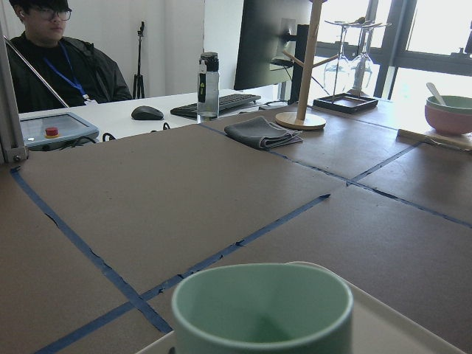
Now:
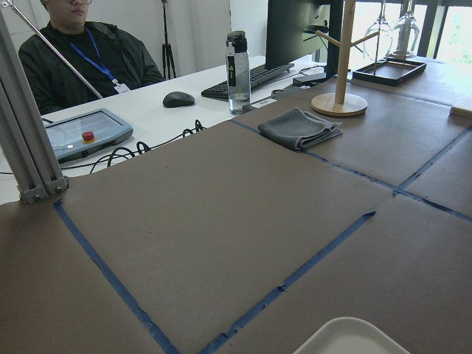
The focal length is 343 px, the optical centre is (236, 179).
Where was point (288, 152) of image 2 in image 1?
[252, 150]
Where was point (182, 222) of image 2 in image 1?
[144, 192]
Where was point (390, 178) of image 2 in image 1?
[344, 173]
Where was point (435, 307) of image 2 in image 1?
[382, 262]
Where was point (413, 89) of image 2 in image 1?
[366, 117]
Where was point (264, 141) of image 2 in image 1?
[229, 141]
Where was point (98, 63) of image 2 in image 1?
[69, 78]
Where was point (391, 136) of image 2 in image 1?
[345, 145]
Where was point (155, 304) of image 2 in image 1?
[110, 251]
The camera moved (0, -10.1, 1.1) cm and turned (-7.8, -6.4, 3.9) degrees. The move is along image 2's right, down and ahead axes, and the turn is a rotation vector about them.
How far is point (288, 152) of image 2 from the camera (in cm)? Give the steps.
Same point in image 1: (252, 150)
Lens distortion: small
With the camera's turn undone = (252, 150) rotated by (7.8, 6.4, -3.9) degrees = (288, 99)
Disparity in y = 99 − 152 = -53 px
Pixels from centre = 99 − 179 = -80 px
Depth = (focal length × move down − pixels from centre × move ahead) ÷ disparity = (343 × (-10.1) − (-80) × 1.1) ÷ (-53) = (-3464.3 − (-88)) ÷ (-53) = -3376.3 ÷ (-53) = 63.7 cm
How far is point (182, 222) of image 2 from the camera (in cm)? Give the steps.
Same point in image 1: (144, 192)
Lens distortion: small
With the camera's turn undone = (144, 192) rotated by (7.8, 6.4, -3.9) degrees = (183, 150)
Disparity in y = 150 − 222 = -72 px
Pixels from centre = 150 − 179 = -29 px
Depth = (focal length × move down − pixels from centre × move ahead) ÷ disparity = (343 × (-10.1) − (-29) × 1.1) ÷ (-72) = (-3464.3 − (-31.9)) ÷ (-72) = -3432.4 ÷ (-72) = 47.7 cm
